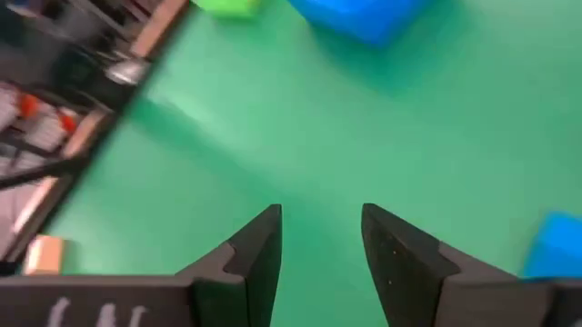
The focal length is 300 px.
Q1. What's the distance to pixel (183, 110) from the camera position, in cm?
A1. About 40.7cm

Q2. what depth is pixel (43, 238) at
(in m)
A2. About 0.424m

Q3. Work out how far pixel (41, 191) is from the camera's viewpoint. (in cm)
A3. About 54.2cm

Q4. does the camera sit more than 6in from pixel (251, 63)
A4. Yes

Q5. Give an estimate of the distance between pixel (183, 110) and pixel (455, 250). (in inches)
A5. About 15.7in

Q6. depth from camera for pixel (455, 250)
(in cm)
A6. About 6.8cm

